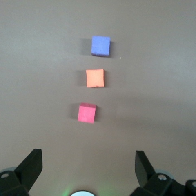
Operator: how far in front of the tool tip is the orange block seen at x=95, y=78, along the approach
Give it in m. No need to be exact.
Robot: Around 0.41 meters forward.
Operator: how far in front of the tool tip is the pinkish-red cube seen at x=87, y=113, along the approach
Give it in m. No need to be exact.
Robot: Around 0.42 meters forward.
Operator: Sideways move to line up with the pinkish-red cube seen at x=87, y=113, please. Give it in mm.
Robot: That's 32 millimeters to the left.
